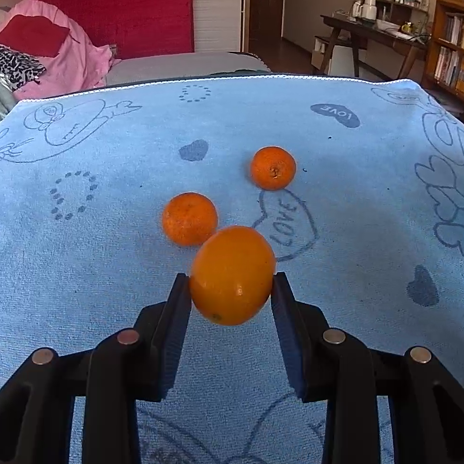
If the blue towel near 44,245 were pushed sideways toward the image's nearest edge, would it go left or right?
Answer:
left
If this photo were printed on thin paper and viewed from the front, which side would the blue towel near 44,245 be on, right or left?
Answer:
left
